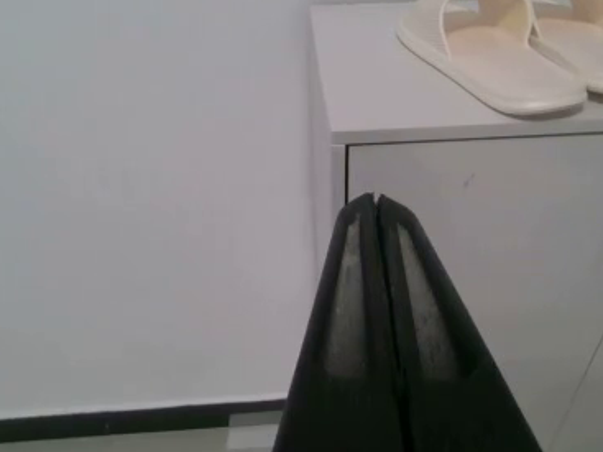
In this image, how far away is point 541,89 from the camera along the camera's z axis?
0.307 m

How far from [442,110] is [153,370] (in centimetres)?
63.5

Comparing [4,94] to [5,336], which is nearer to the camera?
[4,94]

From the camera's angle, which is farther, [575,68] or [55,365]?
[55,365]

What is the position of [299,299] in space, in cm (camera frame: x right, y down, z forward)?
(-0.3, 10.0, 71.8)

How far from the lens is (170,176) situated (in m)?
0.602

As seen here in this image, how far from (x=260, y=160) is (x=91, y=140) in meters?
0.178

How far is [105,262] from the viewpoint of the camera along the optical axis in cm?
66.8

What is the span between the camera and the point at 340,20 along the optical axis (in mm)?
459

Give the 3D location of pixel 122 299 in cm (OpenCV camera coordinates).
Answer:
(-23.4, 9.7, 70.6)

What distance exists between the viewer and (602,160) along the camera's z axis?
325 millimetres

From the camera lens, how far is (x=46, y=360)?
30.24 inches

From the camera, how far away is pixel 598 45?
35.8 centimetres

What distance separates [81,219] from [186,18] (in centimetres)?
26.6

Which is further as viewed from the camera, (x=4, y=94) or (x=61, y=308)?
(x=61, y=308)

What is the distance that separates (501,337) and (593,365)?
4.40 inches

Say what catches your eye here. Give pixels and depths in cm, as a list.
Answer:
- cabinet [597,278]: 39.0 cm

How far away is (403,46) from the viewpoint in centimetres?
40.4
